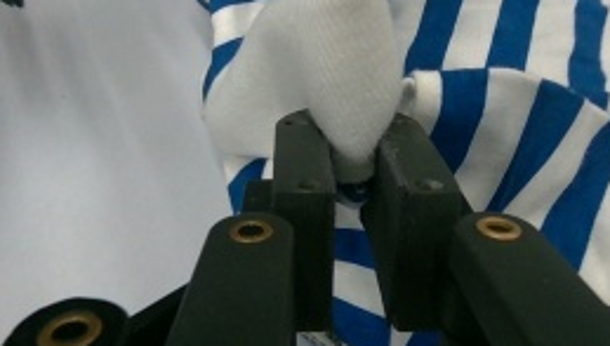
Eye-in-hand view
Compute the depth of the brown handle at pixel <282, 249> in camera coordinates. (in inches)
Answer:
I can't see the brown handle here.
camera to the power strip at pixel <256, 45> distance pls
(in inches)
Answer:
I'd need a view that shows the power strip, and this one doesn't.
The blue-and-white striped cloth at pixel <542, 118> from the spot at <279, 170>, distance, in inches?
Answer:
As the crow flies, the blue-and-white striped cloth at pixel <542, 118> to the spot at <279, 170> is 2.0 inches.
